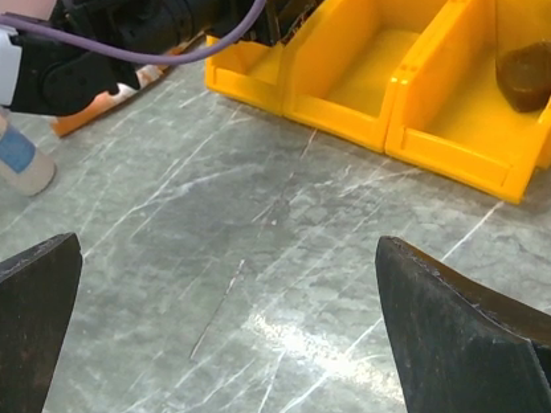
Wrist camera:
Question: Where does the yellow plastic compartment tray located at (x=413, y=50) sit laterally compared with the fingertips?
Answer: 0.152 m to the right

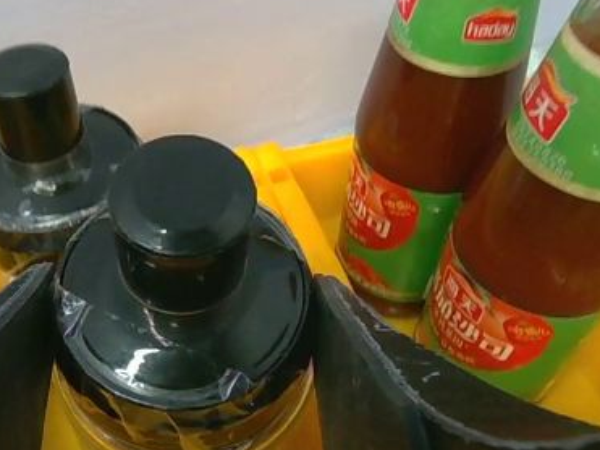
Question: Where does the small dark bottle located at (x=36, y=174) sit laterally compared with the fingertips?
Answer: 0.045 m to the left

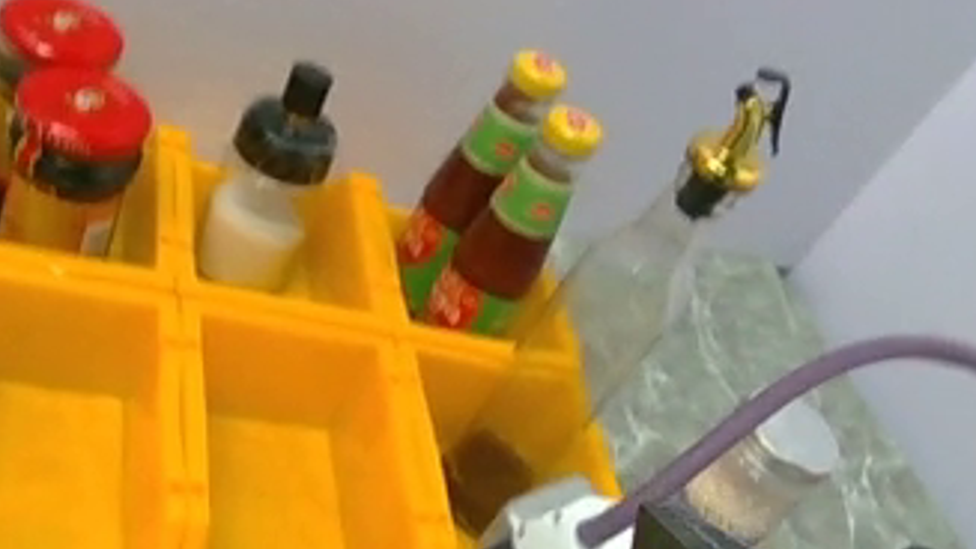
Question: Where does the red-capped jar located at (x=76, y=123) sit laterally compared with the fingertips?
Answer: 0.129 m to the left

